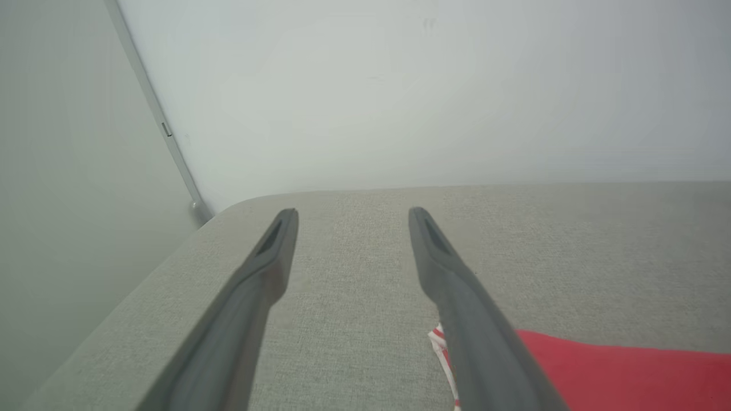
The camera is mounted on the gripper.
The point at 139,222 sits 65 centimetres from the camera.
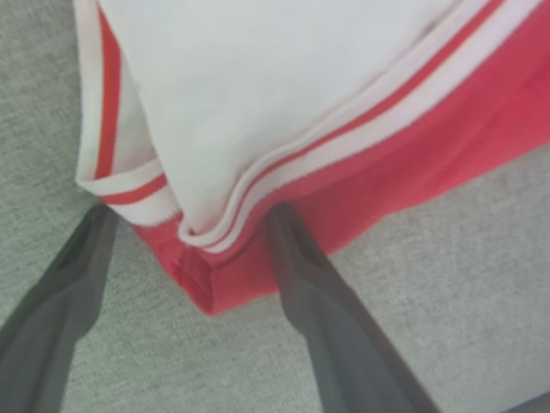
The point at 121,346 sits 11 centimetres from the camera.
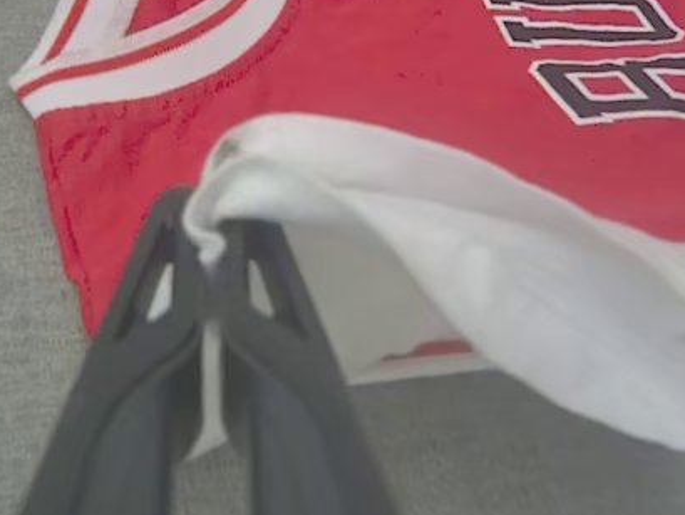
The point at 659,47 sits 27 centimetres from the camera.
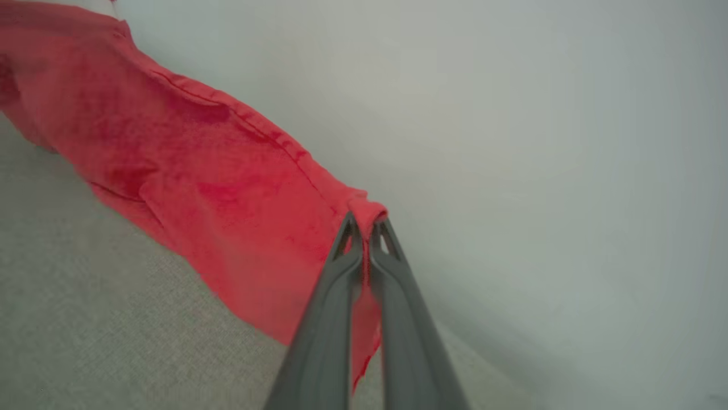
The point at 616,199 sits 26 centimetres from the camera.
